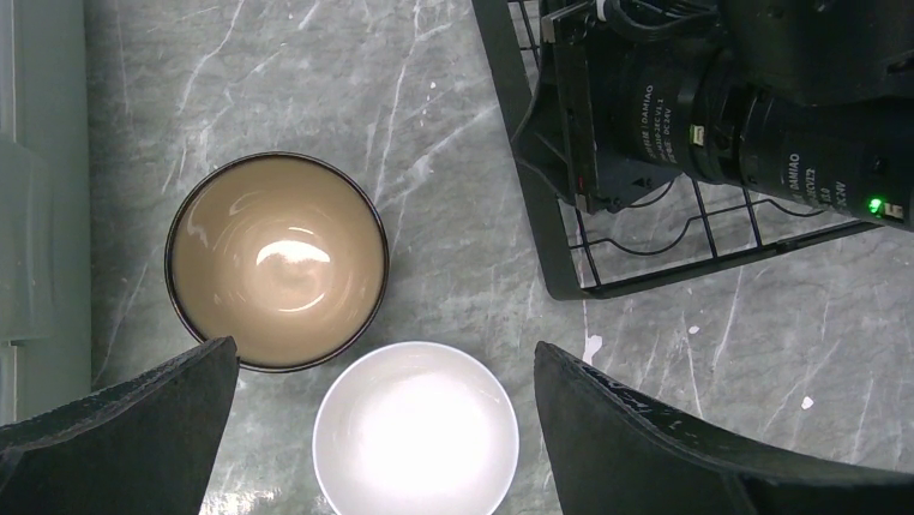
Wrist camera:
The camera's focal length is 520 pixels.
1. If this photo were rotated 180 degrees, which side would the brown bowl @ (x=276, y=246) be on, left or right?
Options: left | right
right
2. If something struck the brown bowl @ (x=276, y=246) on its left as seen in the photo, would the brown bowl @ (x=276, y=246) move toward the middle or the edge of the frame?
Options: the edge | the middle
the middle
